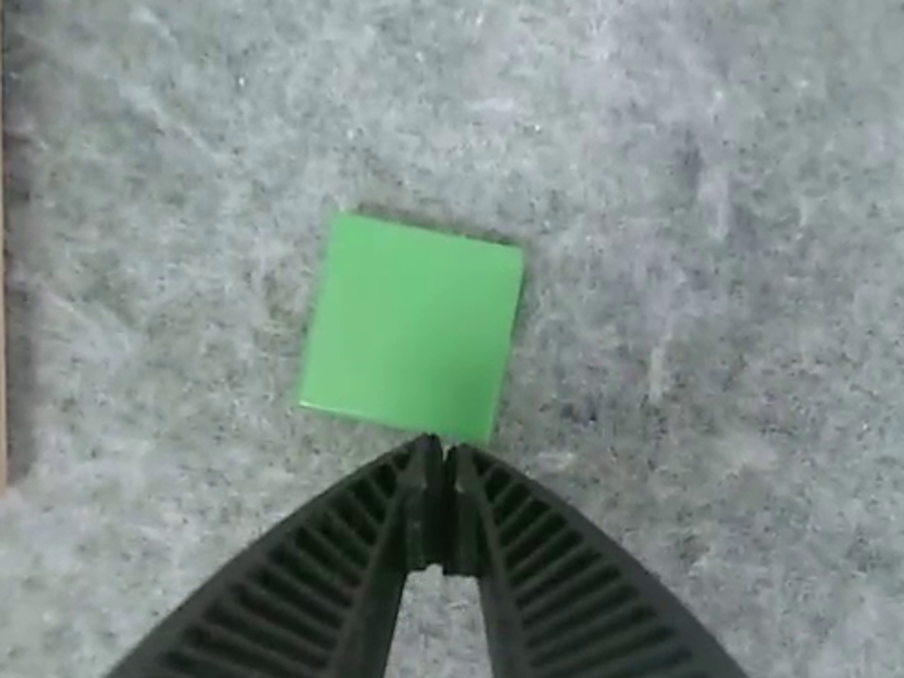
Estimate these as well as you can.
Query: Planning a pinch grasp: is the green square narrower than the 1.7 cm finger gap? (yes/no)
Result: no
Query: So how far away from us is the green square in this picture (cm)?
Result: around 15.0 cm
